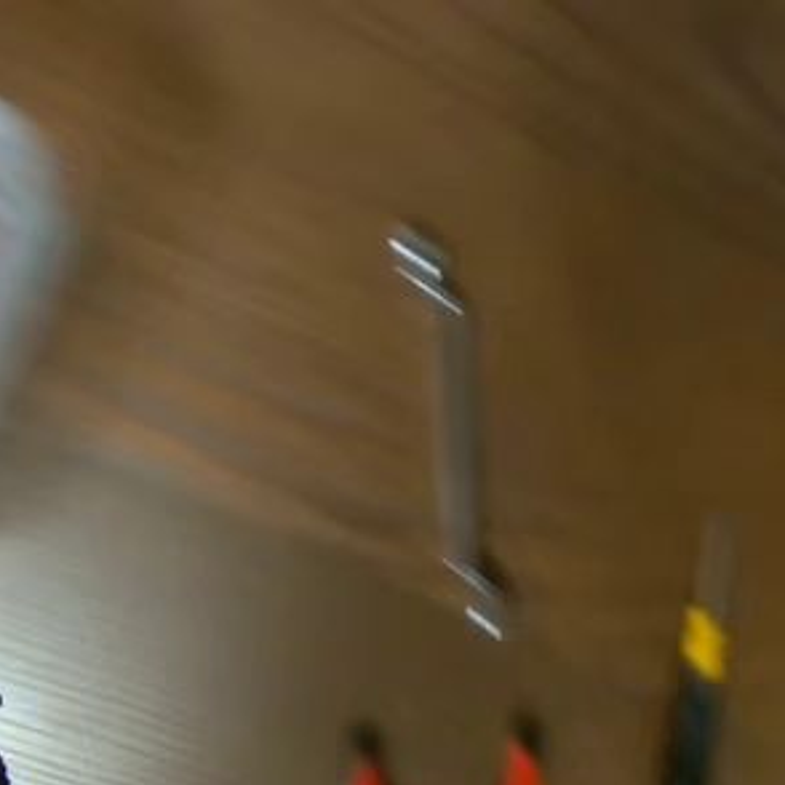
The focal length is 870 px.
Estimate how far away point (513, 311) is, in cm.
36.1
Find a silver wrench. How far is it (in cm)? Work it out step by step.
Location: (417, 254)
Edge pixels: (424, 235), (491, 633)
Apparent span = sqrt((491 - 424)**2 + (633 - 235)**2) = 404 px
Real span ~ 16.8 cm
Depth = focal length * real span / apparent span = 870 * 16.8 / 404 = 36.2 cm
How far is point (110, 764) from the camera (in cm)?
35.0
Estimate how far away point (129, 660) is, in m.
0.348
